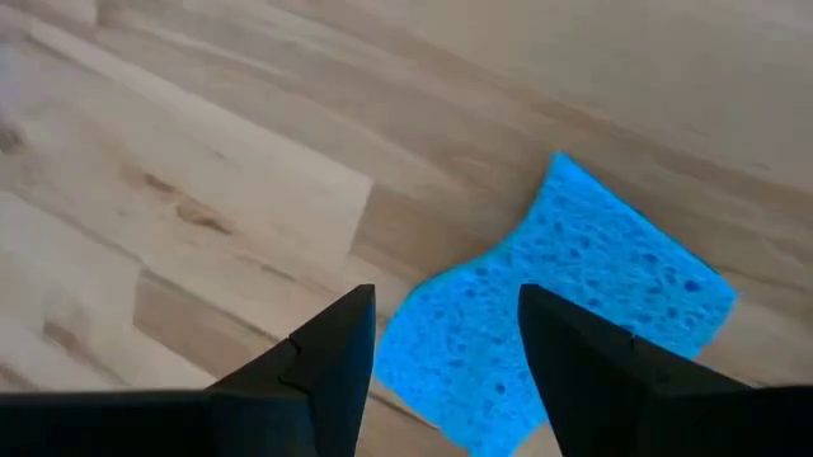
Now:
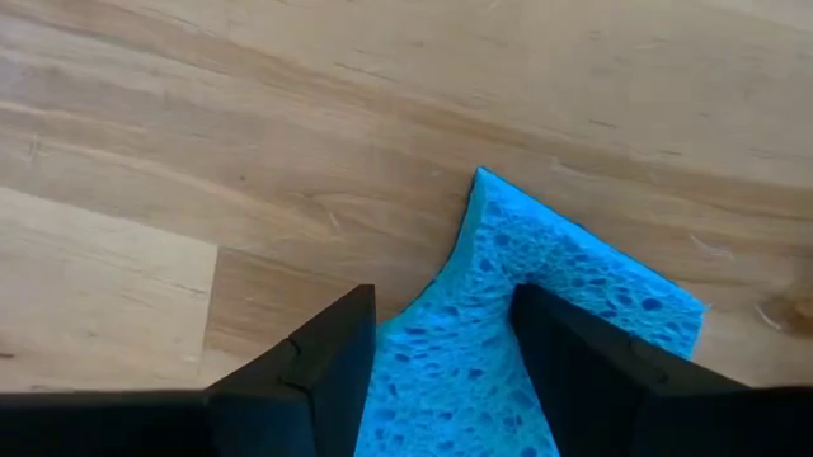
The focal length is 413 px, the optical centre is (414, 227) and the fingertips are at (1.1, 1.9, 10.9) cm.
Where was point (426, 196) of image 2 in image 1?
[533, 168]
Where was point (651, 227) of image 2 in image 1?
[725, 224]
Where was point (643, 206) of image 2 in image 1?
[722, 205]
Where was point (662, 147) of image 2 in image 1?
[753, 161]
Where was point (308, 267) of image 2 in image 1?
[434, 207]
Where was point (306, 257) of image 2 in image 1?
[435, 199]
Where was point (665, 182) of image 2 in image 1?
[746, 190]
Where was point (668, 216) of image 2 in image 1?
[745, 218]
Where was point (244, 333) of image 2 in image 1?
[380, 246]
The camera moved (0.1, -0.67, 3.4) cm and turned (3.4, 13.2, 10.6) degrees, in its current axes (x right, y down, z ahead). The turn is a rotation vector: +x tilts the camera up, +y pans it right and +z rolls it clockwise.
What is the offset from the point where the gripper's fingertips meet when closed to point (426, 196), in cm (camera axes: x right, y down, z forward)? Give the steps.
In image 1: (533, 168)
Lens distortion: small, but the point shifts too little to triangulate reliably
Depth by eye ≈ 9.9 cm
Right of the camera = (x − centre x) × depth ÷ focal length = (426 − 414) × 9.9 ÷ 413 = 0.3 cm
Down from the camera = (y − centre y) × depth ÷ focal length = (196 − 227) × 9.9 ÷ 413 = -0.7 cm
From the fingertips = (right, down, depth) − fingertips = (0.3, -0.7, 9.9) − (1.1, 1.9, 10.9) = (-0.8, -2.6, -1.0) cm
Between the fingers? no
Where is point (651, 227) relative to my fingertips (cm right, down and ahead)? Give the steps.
In image 1: (725, 224)
Lens distortion: small
Without the rotation = (725, 224) rotated by (-3.4, -13.2, -10.6) degrees = (593, 206)
Disparity in x = 593 − 651 = -58 px
Pixels from centre = 593 − 414 = 179 px
Depth = (focal length × move right − pixels from centre × move ahead) ÷ disparity = (413 × 0.1 − 179 × 3.4) ÷ (-58) = (41.3 − 608.6) ÷ (-58) = -567.3 ÷ (-58) = 9.8 cm
Right of the camera = (x − centre x) × depth ÷ focal length = (651 − 414) × 9.8 ÷ 413 = 5.6 cm
Down from the camera = (y − centre y) × depth ÷ focal length = (227 − 227) × 9.8 ÷ 413 = 0.0 cm
From the fingertips = (right, down, depth) − fingertips = (5.6, 0.0, 9.8) − (1.1, 1.9, 10.9) = (4.5, -1.9, -1.1) cm
Between the fingers? no
